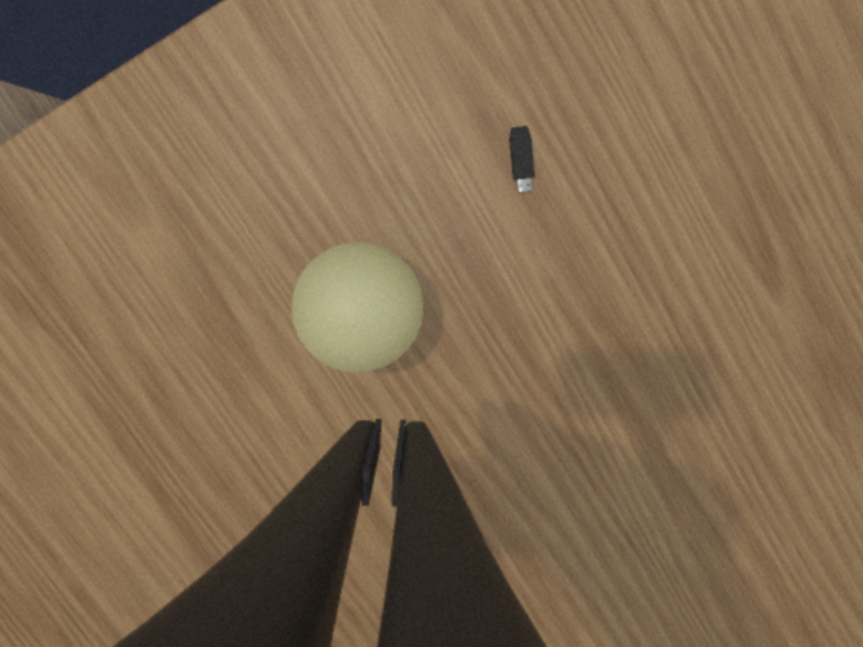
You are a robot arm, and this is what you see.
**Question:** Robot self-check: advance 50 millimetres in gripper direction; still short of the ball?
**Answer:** Yes

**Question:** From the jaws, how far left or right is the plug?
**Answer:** Right 61 millimetres

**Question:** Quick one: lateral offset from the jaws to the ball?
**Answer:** Left 22 millimetres

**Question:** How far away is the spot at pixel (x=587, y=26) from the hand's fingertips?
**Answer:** 249 millimetres

